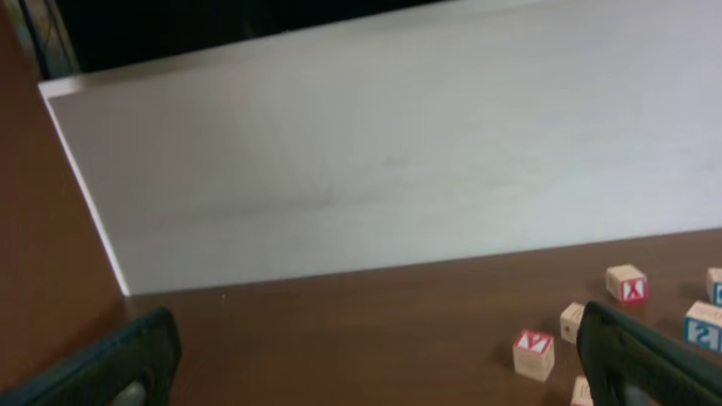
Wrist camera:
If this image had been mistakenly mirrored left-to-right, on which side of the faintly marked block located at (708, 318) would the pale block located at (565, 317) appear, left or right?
Right
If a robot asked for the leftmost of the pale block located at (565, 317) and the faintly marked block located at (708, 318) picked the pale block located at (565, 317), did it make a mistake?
No
